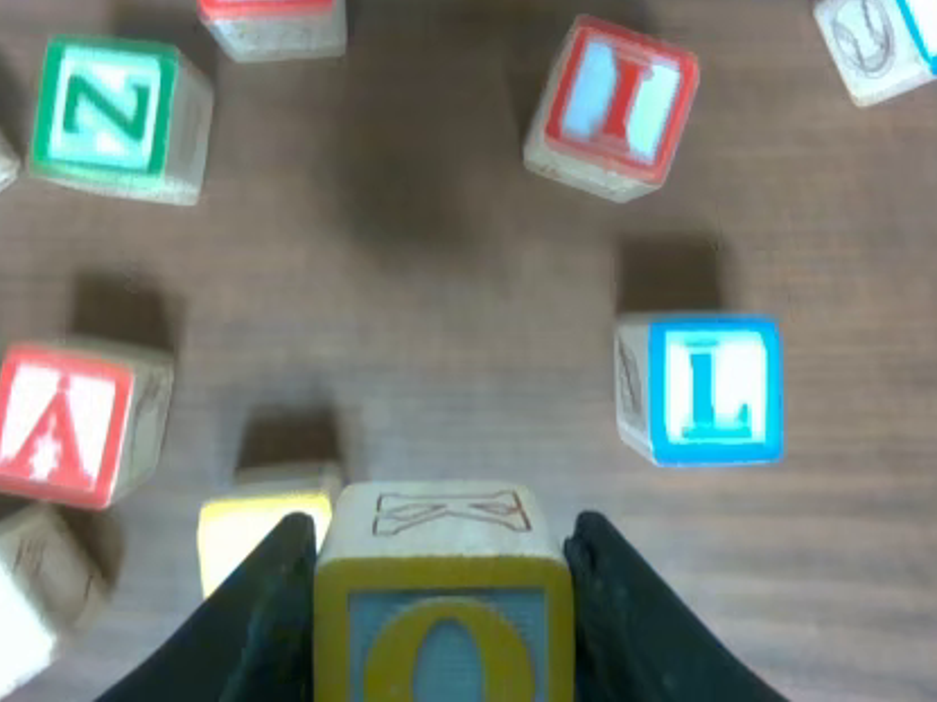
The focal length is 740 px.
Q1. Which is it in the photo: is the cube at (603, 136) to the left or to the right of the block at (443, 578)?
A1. Right

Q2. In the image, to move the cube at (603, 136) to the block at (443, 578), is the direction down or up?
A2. Down

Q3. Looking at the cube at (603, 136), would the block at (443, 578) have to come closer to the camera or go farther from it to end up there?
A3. Farther

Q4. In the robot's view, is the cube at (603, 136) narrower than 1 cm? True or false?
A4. False

